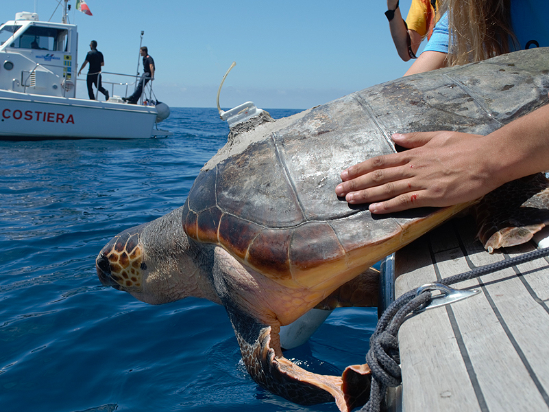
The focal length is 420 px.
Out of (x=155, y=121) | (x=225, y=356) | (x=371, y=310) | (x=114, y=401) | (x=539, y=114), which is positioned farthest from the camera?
(x=155, y=121)

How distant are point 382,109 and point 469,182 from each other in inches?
24.0

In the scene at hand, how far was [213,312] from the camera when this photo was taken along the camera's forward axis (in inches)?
141

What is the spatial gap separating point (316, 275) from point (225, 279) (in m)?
0.61

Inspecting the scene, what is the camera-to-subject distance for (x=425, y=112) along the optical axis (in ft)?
6.30

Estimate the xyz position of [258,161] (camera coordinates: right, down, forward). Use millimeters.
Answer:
(-78, -218, 2053)

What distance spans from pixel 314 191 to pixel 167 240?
134 cm

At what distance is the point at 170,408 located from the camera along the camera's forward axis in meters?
2.29

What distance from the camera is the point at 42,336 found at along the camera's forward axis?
3.09m

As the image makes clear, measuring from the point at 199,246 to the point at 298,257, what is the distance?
92 centimetres

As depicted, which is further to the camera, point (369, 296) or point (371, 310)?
point (371, 310)

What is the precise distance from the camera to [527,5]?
2.36 m

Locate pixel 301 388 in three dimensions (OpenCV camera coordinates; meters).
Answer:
(0.12, 0.82, 1.86)

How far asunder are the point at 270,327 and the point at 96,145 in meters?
12.2

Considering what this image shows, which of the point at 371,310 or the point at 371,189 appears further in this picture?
the point at 371,310

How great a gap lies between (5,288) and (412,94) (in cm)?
376

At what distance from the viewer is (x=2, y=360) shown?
2.79 m

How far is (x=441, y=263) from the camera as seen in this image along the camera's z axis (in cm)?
166

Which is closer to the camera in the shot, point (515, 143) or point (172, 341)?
point (515, 143)

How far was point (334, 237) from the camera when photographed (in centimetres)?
173

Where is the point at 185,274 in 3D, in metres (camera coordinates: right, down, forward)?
(-0.61, 0.47, 2.85)

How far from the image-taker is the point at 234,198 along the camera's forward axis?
6.71ft

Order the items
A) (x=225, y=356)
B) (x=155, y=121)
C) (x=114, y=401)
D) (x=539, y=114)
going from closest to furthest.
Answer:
(x=539, y=114)
(x=114, y=401)
(x=225, y=356)
(x=155, y=121)
